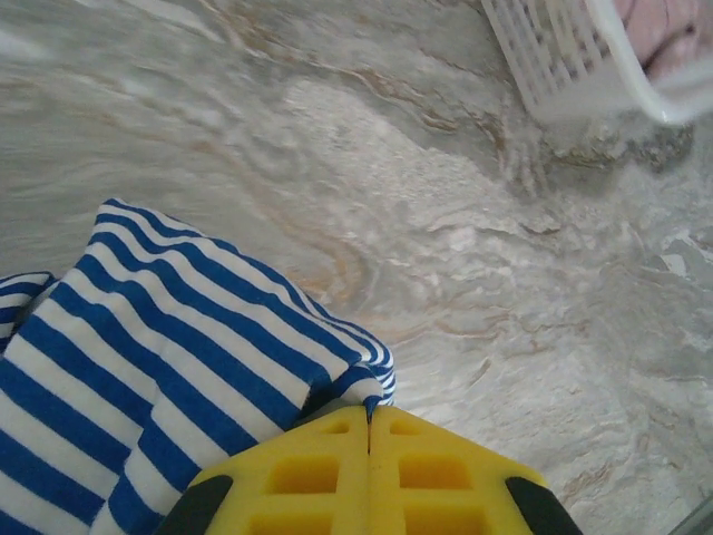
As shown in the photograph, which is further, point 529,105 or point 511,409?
point 529,105

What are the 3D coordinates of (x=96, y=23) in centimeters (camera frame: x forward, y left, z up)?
(22.4, 13.8, 12.7)

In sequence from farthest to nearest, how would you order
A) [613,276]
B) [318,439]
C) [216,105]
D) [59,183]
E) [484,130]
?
1. [613,276]
2. [484,130]
3. [216,105]
4. [59,183]
5. [318,439]

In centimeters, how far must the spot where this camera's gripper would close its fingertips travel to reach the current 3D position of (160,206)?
18.5

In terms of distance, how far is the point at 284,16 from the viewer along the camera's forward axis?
26.6 cm

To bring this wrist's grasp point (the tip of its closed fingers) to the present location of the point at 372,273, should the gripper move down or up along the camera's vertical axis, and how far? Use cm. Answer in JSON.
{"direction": "up", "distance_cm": 3.2}

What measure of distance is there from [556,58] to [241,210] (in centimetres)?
22.7

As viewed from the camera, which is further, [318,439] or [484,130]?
[484,130]

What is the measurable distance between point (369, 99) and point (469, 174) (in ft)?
0.287

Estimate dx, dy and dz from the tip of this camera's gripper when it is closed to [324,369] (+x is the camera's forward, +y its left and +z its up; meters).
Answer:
(0.002, 0.009, 0.013)

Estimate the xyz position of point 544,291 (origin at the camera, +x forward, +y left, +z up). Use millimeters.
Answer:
(327, -137, -17)

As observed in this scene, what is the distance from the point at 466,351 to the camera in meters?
0.294

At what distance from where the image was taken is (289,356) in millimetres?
97

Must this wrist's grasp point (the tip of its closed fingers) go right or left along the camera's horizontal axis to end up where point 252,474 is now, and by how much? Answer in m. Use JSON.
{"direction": "left", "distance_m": 0.017}

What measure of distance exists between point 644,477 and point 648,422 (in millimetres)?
43

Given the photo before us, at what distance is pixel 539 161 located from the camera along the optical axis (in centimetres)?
33.9

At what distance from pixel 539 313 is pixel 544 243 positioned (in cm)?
5.4

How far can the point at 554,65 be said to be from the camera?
0.292 m

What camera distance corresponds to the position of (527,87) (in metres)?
0.325

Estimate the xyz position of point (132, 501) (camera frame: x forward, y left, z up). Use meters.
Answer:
(0.080, 0.043, -0.043)

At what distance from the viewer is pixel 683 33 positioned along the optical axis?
0.304m

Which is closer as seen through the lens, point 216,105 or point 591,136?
point 216,105

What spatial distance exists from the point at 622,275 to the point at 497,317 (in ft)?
0.451

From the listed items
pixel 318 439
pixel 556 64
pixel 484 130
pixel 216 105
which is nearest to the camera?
pixel 318 439

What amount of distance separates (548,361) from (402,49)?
24.7 cm

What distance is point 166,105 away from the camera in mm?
234

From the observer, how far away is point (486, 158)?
0.318 metres
